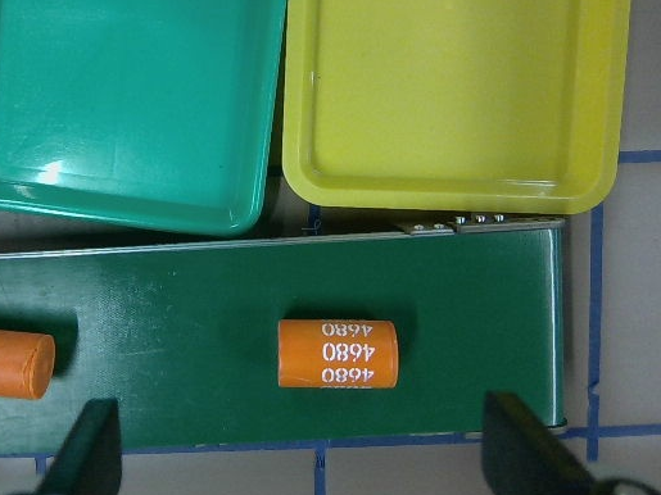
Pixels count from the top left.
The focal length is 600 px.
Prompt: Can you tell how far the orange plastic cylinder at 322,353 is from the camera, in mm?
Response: I'd estimate 412mm.

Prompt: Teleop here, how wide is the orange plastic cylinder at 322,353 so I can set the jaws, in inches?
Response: Best guess: 1.8in.

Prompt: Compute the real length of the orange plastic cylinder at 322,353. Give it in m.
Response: It measures roughly 0.082m.

